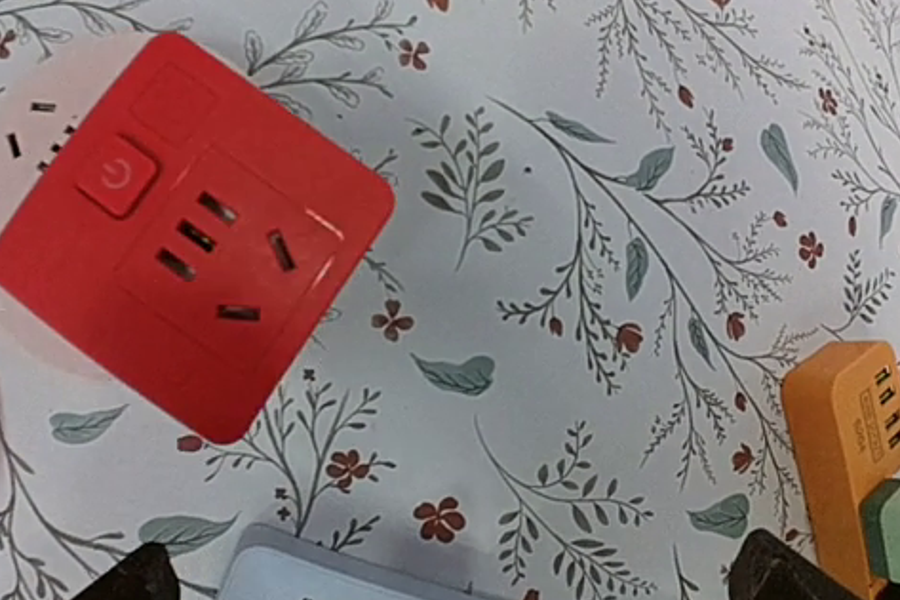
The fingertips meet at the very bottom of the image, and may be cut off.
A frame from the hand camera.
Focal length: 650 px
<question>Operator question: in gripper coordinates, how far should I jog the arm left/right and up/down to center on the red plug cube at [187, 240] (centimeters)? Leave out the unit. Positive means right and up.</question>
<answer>[-4.7, 4.2]</answer>
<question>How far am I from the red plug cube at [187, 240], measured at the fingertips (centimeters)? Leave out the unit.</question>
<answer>7.4</answer>
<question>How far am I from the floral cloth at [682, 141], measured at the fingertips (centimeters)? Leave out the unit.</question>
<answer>20.7</answer>
